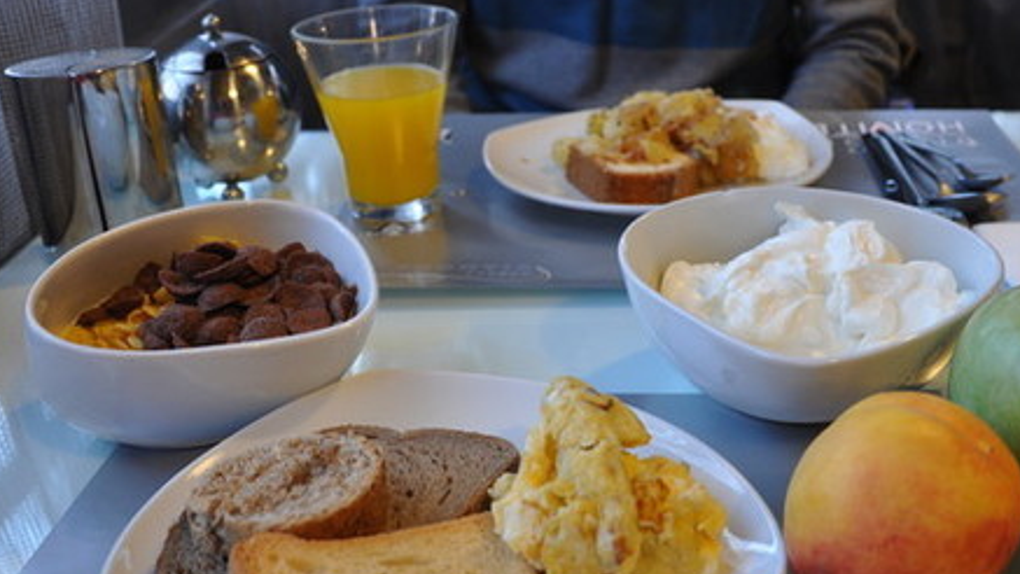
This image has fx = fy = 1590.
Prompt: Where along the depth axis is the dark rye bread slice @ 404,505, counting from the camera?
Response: 0.549 meters.

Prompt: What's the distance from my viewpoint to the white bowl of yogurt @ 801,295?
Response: 0.613 meters.

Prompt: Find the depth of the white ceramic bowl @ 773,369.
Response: 0.569 meters.

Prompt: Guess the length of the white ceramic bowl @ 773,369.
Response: 0.132 meters.

